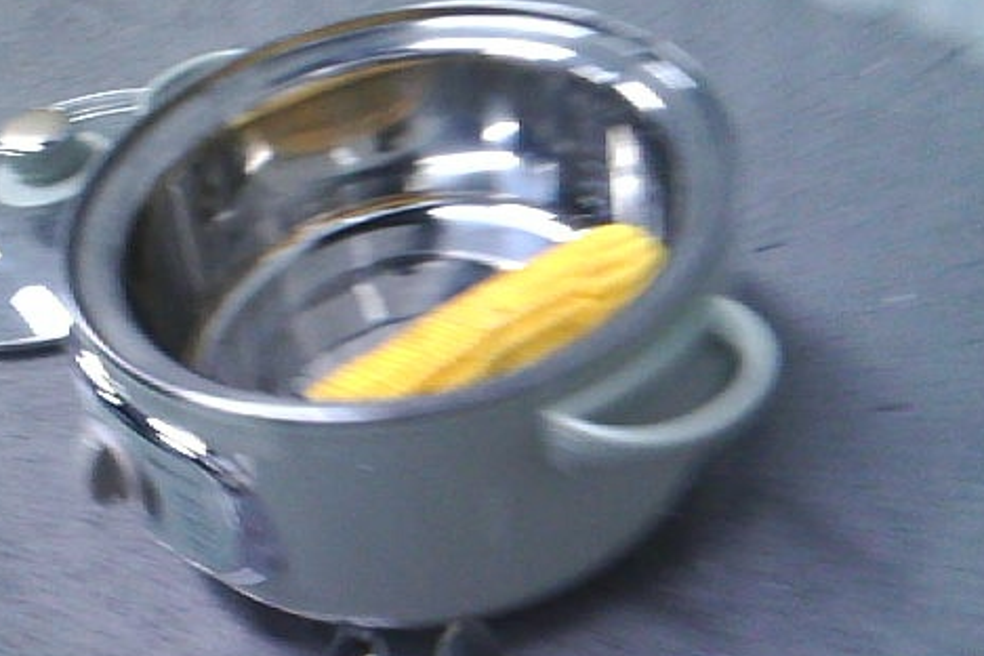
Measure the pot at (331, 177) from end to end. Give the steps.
Actual size ≈ 20.7 cm
Edge pixels: (89, 391), (725, 248)
Apparent size = sqrt((725 - 89)^2 + (391 - 248)^2) = 652 px
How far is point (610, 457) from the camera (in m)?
0.294
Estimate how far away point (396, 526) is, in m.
0.326
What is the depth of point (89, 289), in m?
0.347
